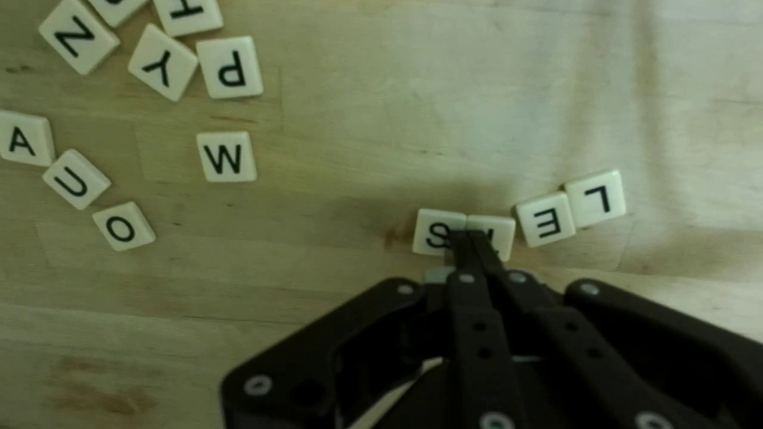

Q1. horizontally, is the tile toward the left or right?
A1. Left

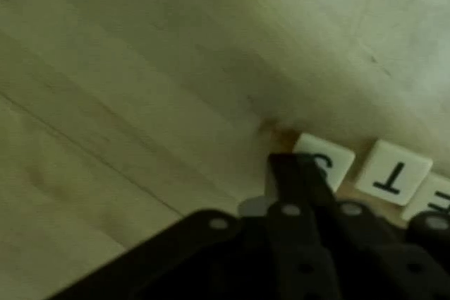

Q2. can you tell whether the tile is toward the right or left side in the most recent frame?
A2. Right

